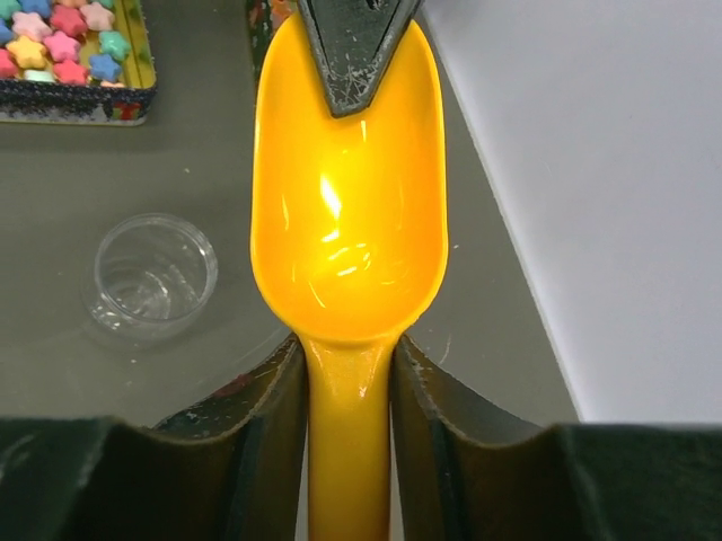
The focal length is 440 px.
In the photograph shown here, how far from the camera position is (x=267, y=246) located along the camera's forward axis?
0.429 feet

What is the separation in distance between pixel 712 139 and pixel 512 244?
25.4 cm

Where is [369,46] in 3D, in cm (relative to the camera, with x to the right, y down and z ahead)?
(0.3, -7.7, 14.9)

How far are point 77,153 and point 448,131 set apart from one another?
452mm

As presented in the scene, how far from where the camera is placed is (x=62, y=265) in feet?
1.06

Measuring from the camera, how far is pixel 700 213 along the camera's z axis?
1.628 feet

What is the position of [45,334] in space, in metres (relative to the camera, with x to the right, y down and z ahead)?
(-0.222, 0.042, 0.308)

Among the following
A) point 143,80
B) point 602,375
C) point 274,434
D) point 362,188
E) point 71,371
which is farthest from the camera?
point 602,375

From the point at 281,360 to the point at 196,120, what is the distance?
0.36 metres

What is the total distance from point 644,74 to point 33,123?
1.993 ft

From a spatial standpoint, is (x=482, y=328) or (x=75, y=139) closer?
(x=75, y=139)

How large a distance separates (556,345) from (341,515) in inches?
24.24

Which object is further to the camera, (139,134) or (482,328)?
(482,328)

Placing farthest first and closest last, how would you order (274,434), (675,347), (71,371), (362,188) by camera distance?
1. (675,347)
2. (71,371)
3. (362,188)
4. (274,434)

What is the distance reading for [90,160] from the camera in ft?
1.15

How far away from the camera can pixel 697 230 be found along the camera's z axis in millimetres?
502

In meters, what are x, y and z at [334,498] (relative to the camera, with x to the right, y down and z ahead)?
(-0.007, 0.057, 0.112)

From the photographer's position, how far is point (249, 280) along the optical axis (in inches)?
15.85

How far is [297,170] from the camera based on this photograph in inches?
5.61

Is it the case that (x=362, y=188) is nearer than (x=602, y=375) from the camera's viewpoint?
Yes

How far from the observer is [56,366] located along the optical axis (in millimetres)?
308

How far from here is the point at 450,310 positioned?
539mm

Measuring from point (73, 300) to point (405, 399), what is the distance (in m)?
0.32
